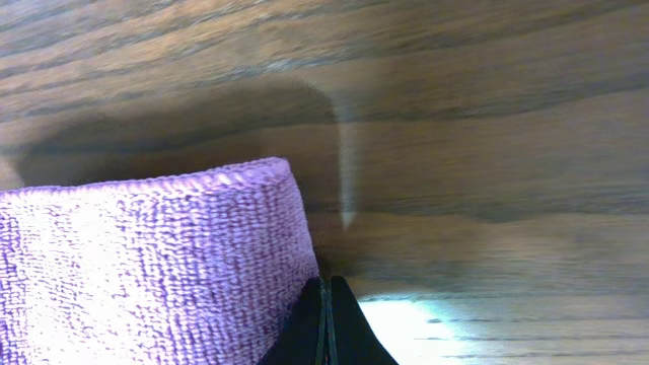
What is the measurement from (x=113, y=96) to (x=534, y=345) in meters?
0.142

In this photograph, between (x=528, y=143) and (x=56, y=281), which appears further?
(x=56, y=281)

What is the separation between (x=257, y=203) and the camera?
3.25 inches

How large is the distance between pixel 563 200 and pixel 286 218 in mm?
67

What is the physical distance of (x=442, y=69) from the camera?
0.249ft

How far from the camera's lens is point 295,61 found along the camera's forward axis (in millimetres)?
85

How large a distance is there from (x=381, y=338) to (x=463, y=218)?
0.045 metres

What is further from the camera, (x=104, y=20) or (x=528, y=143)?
(x=104, y=20)

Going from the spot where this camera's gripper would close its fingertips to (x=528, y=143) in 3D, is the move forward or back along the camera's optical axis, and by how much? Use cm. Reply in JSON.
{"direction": "back", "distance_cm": 2.0}

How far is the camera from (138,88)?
9.9 cm

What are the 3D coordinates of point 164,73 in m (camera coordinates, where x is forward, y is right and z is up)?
(0.095, -0.046, 0.031)

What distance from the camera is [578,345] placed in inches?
3.30

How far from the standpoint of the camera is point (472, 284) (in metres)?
0.087

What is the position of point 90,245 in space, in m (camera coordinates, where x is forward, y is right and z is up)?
(0.089, -0.063, -0.018)

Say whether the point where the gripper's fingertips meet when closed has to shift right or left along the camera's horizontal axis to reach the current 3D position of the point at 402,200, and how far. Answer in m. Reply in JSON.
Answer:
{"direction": "right", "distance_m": 0.021}

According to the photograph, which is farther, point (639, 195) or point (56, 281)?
point (56, 281)

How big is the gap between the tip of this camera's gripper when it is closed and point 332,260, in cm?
1.2

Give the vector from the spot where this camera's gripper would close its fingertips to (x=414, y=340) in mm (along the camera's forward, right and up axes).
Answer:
(1, 27, -12)

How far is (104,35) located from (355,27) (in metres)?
0.075

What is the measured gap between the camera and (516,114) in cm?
7.4

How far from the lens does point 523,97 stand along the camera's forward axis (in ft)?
0.240

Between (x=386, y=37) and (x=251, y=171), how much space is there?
0.046 metres

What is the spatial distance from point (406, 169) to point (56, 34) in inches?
4.50

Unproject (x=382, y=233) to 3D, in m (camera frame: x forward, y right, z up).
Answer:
(0.090, 0.017, -0.014)

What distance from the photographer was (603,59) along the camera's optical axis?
6.8cm
